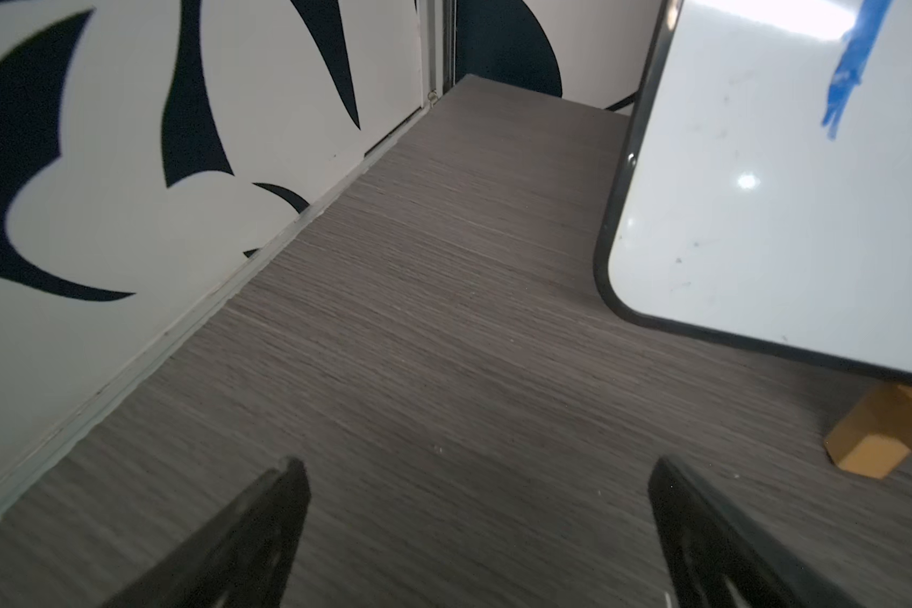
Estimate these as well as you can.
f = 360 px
Question: I need to line up with the wooden stand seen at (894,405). How far sideways?
(A) 17 centimeters left (B) 17 centimeters right
Answer: (B) 17 centimeters right

Question: Estimate how much forward motion is left before the fingertips come level with the wooden stand.
(A) 4 centimeters (B) 8 centimeters (C) 1 centimeter (D) 2 centimeters
Answer: (A) 4 centimeters

